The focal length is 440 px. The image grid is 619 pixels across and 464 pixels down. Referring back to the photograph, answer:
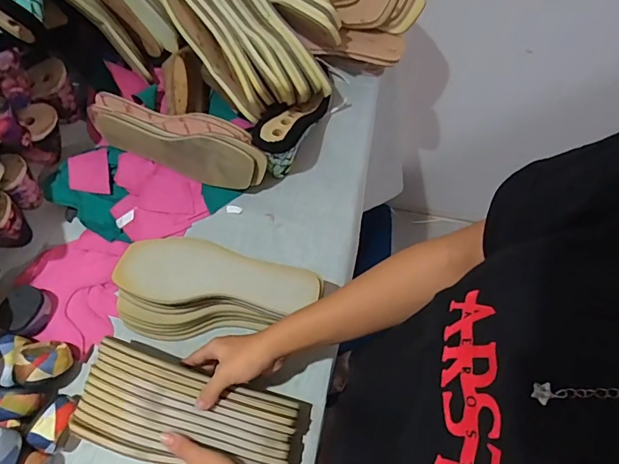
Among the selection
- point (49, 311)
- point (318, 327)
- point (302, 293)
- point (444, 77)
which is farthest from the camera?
point (444, 77)

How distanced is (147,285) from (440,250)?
0.327m

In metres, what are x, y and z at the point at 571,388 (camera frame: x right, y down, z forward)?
(0.109, 0.066, 0.185)

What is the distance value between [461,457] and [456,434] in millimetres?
12

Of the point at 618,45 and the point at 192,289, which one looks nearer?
the point at 192,289

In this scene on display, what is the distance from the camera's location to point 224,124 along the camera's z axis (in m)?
0.605

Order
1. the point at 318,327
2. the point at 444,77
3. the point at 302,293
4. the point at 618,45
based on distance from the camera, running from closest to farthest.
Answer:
the point at 318,327 → the point at 302,293 → the point at 618,45 → the point at 444,77

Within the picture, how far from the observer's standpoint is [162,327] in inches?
21.48

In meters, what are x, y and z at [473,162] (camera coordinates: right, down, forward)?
(0.446, -0.185, 1.258)

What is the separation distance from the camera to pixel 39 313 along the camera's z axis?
55.5 centimetres

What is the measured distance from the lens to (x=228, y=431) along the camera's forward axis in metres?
0.461

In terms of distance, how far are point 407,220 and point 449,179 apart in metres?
0.233

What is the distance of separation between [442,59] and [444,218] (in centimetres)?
63.7

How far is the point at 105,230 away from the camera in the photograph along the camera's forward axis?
62.3 cm

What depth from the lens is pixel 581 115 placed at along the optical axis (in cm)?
105.8

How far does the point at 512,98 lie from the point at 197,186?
2.491ft

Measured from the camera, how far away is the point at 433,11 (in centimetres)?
81.6

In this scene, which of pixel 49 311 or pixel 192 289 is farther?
pixel 49 311

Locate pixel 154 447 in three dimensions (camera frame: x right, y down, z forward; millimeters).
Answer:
(-161, 224, 437)

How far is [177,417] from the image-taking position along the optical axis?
45.4cm

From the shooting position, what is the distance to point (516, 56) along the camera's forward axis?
3.016ft

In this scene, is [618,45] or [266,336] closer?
[266,336]

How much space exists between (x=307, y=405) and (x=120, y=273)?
10.86 inches
